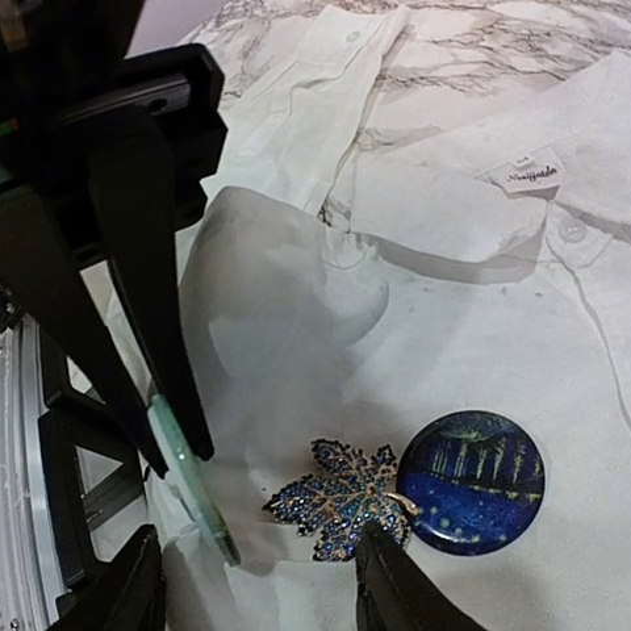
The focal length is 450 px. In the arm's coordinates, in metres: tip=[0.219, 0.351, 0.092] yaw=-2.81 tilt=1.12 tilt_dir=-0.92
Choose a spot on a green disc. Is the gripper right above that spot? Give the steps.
Green disc: at (205, 513)
Going straight down, the gripper lands at: (289, 547)
Gap right in the picture ≈ -0.002 m
Gap up in the picture ≈ 0.005 m
Picture right, in the arm's axes = (cos(yaw), sin(yaw)) = (cos(-2.81), sin(-2.81)) = (-0.946, -0.326)
Picture up, in the arm's axes = (-sin(yaw), cos(yaw)) = (0.326, -0.946)
Move = gap right × picture right + gap up × picture up = -0.002 × (-0.946, -0.326) + 0.005 × (0.326, -0.946) = (0.004, -0.004) m
New position = tip + move = (0.219, 0.351) + (0.004, -0.004) = (0.223, 0.347) m
Length of the move = √(0.004² + (-0.004)²) = 0.006 m
Lined up (within 0.02 m)? 0.006 < 0.02, so yes
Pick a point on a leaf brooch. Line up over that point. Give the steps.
Leaf brooch: at (343, 497)
Going straight down, the gripper lands at: (289, 547)
Gap right in the picture ≈ 0.009 m
Gap up in the picture ≈ 0.014 m
Picture right, in the arm's axes = (cos(yaw), sin(yaw)) = (cos(-2.81), sin(-2.81)) = (-0.946, -0.326)
Picture up, in the arm's axes = (-sin(yaw), cos(yaw)) = (0.326, -0.946)
Move = gap right × picture right + gap up × picture up = 0.009 × (-0.946, -0.326) + 0.014 × (0.326, -0.946) = (-0.004, -0.016) m
New position = tip + move = (0.219, 0.351) + (-0.004, -0.016) = (0.215, 0.335) m
Length of the move = √((-0.004)² + (-0.016)²) = 0.016 m
Already lined up (within 0.02 m)? 0.016 < 0.02, so yes
